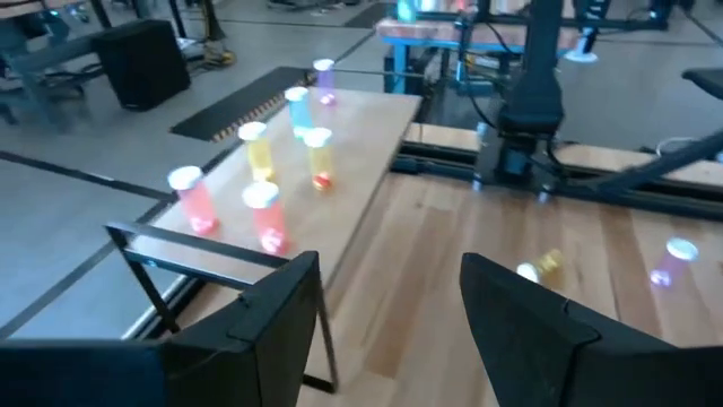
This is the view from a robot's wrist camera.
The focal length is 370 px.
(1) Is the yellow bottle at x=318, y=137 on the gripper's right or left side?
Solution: left
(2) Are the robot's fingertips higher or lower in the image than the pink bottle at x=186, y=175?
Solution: lower
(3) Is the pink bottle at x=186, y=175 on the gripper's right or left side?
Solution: left
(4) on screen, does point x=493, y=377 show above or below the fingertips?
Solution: below
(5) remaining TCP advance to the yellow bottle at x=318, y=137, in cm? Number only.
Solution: 26.3
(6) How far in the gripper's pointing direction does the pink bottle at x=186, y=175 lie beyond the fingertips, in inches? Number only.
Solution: 8.2
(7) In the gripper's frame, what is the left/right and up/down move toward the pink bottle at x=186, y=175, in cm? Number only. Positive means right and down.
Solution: -16.4, 2.7
